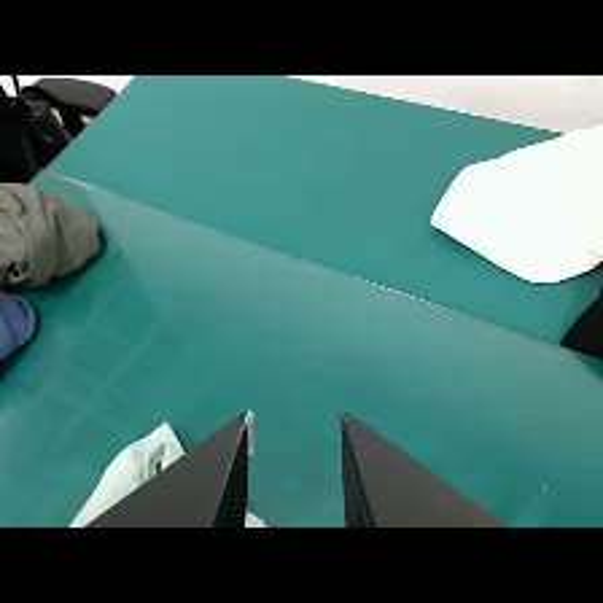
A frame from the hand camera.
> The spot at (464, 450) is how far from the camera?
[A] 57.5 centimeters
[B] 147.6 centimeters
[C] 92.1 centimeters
A
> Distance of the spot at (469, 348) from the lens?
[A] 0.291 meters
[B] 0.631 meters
B
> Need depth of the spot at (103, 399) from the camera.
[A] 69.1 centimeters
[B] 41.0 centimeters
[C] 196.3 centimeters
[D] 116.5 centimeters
A
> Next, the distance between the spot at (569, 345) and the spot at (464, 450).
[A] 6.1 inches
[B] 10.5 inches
A
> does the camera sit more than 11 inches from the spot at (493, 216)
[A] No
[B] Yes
B
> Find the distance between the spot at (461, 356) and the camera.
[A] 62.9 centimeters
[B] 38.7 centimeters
A
